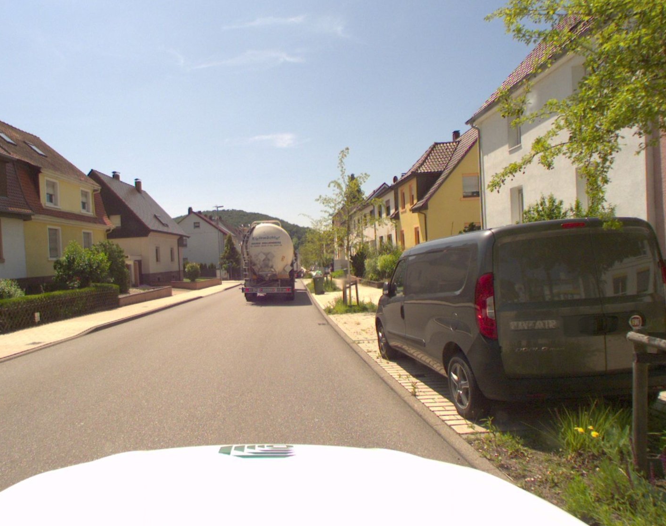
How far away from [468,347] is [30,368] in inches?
269

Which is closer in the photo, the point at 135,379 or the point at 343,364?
the point at 135,379

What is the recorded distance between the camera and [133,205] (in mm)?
36301

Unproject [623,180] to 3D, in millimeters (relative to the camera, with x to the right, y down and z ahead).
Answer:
(6664, -1921, 12391)

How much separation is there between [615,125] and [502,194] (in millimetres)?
16256

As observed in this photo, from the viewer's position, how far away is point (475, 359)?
175 inches

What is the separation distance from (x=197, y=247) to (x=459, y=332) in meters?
68.2

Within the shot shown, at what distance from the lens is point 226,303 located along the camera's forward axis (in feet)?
72.4

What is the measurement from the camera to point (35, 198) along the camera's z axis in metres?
19.7

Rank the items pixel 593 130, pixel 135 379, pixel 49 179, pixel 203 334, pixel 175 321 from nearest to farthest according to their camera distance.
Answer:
pixel 593 130, pixel 135 379, pixel 203 334, pixel 175 321, pixel 49 179

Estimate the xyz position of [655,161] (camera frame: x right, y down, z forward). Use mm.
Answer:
(6856, -2169, 11611)

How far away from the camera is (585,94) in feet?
10.2

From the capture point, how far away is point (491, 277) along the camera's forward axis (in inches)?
173

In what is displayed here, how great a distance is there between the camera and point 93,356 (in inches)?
320

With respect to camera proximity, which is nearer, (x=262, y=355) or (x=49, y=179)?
(x=262, y=355)

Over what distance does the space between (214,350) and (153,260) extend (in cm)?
2966

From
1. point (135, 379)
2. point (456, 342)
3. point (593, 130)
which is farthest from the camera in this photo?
point (135, 379)

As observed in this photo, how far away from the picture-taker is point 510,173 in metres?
3.75

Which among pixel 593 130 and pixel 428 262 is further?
pixel 428 262

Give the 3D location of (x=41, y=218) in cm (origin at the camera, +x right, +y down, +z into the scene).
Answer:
(-1359, -206, 1937)

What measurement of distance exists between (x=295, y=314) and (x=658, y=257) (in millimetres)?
12426

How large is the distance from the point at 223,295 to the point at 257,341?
2057cm

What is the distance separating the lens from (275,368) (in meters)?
7.15
